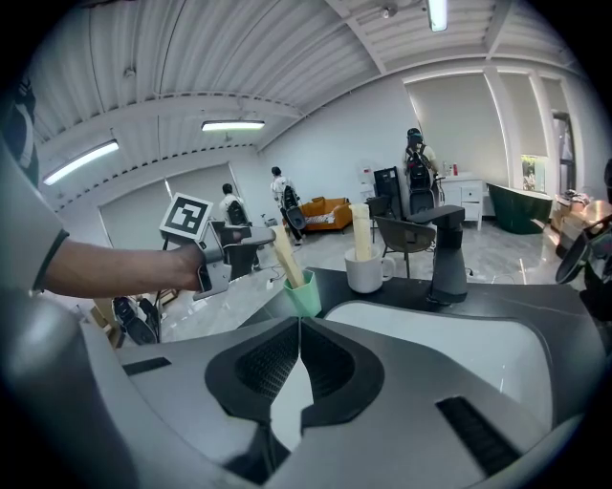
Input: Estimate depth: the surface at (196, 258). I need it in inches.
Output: Close to 7.5 in.
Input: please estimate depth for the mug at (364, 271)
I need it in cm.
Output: The depth is 29.5 cm.
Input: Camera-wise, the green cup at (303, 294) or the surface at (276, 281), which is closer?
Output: It's the green cup at (303, 294).
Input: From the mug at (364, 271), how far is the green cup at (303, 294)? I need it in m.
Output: It's about 0.139 m.
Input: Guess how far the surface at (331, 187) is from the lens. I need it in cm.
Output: Close to 310.3 cm.
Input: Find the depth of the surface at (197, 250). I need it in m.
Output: 0.190 m or so.
